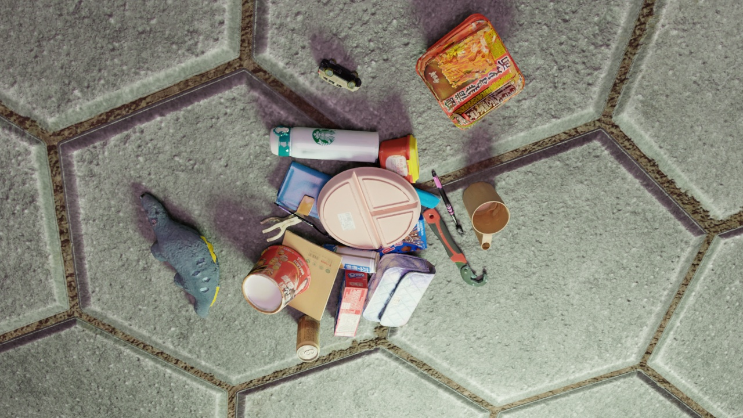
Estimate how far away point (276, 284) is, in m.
1.172
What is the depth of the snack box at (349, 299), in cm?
130.4
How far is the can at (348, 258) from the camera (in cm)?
124.7
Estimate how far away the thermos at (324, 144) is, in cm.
111.5
